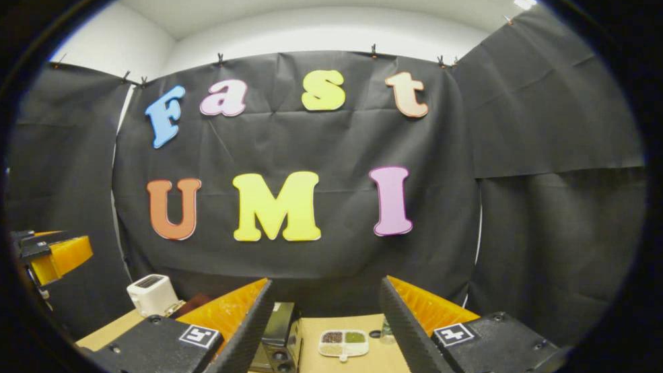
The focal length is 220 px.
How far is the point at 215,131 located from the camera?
31.74 inches

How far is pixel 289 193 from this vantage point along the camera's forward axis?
0.793 meters

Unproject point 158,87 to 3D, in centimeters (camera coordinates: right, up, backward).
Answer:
(-97.0, 67.0, -79.3)

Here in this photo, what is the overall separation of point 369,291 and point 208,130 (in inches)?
40.53

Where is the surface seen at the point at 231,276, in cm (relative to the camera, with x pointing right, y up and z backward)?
(-39.9, -40.8, -72.9)

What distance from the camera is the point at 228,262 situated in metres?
0.738

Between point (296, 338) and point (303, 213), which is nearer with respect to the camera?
point (296, 338)

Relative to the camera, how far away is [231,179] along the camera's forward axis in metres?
0.787

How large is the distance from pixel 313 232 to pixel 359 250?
0.618ft

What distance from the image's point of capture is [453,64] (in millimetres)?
861

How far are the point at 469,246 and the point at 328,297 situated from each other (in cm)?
65.5

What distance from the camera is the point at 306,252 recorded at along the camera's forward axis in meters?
0.764

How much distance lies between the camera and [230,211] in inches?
30.27

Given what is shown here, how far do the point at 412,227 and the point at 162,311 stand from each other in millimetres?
1130

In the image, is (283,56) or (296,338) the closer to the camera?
(296,338)

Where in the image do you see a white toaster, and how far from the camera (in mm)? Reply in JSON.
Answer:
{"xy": [152, 293], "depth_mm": 522}

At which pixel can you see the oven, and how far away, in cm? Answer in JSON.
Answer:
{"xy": [280, 341], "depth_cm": 37.2}

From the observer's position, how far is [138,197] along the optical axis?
27.79 inches
